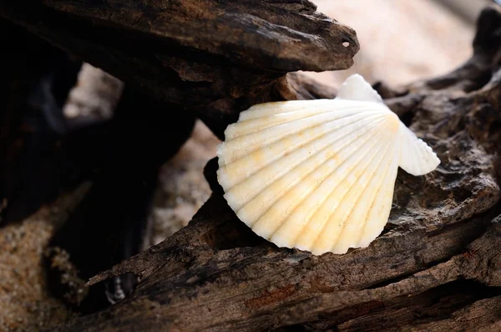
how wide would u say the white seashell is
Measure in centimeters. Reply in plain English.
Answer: Close to 6 cm.
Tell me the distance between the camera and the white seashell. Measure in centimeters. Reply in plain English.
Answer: I'd say 22 cm.
